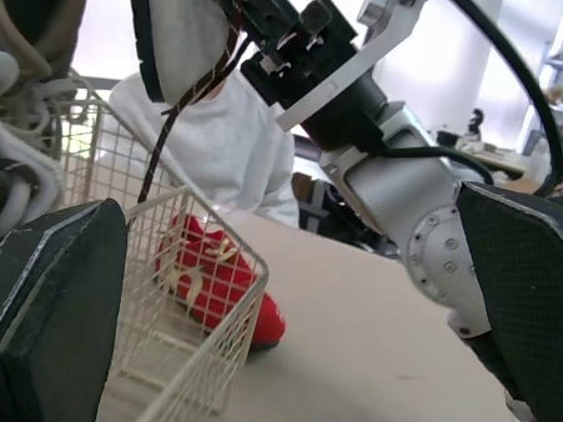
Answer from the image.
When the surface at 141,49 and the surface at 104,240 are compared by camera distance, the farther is the surface at 141,49.
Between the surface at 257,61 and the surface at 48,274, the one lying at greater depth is the surface at 257,61.
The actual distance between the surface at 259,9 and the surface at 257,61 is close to 0.03 meters.
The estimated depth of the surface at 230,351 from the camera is 0.32 meters.
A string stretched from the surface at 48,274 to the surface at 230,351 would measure 0.27 meters.
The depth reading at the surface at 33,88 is 0.22 meters.
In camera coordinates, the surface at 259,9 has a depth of 0.23 meters.
